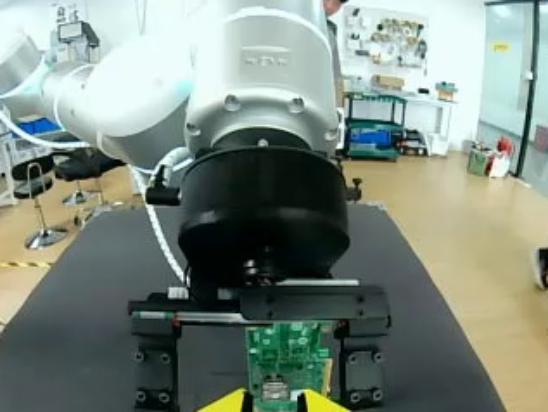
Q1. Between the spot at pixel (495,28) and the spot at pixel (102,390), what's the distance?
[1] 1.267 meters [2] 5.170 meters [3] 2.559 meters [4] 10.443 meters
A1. [2]

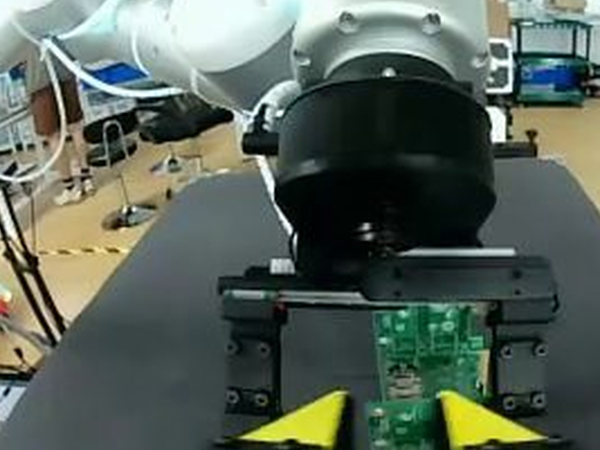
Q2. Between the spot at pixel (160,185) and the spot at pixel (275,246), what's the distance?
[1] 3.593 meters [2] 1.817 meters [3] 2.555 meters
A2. [3]

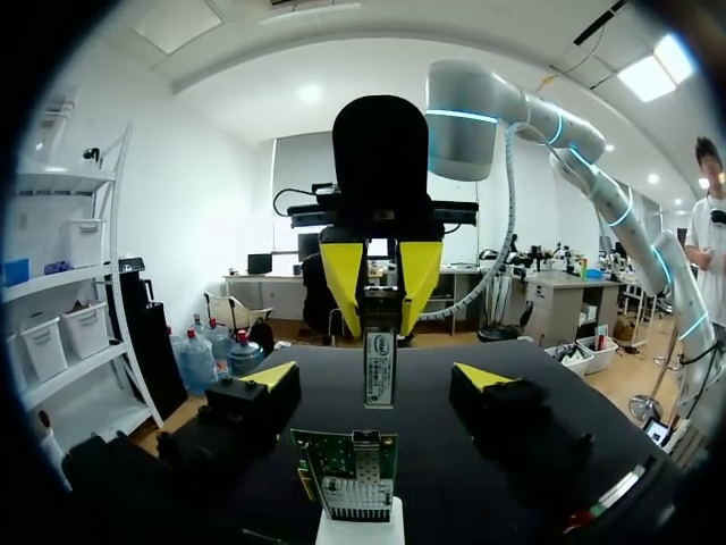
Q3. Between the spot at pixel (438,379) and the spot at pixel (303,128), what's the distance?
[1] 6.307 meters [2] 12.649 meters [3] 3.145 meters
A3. [3]

